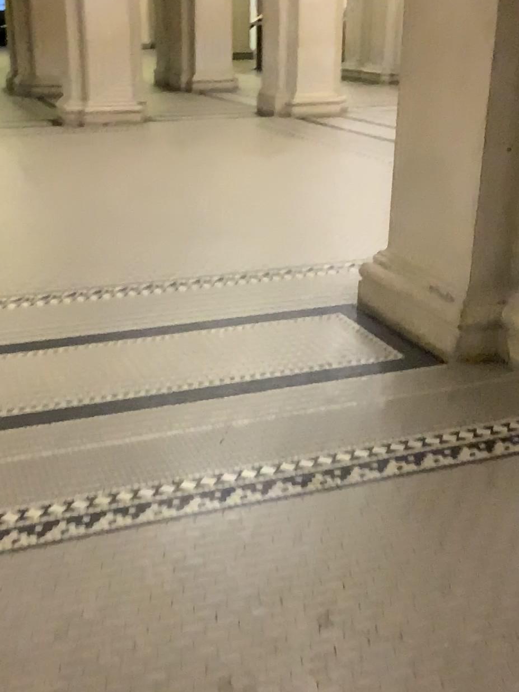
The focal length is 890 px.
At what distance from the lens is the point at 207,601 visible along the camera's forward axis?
6.65 ft

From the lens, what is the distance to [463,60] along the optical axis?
10.9ft

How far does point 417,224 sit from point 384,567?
1.89 meters

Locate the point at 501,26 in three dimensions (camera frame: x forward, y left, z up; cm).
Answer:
(314, -84, 111)

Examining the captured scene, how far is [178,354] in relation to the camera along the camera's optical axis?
11.6ft

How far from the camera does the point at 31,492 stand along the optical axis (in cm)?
250

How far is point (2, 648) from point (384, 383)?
1.82 metres

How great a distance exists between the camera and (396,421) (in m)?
2.98

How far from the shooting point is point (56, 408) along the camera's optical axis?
302 cm

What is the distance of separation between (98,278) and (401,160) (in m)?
1.66

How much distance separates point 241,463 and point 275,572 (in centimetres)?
57

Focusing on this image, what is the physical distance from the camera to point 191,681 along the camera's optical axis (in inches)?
70.1

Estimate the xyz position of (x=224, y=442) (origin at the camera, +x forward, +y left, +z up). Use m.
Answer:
(2.81, 0.11, -0.30)

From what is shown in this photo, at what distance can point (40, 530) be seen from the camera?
2318mm

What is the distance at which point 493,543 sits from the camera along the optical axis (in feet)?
7.49

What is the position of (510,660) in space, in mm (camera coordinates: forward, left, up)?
(1862, -520, -653)
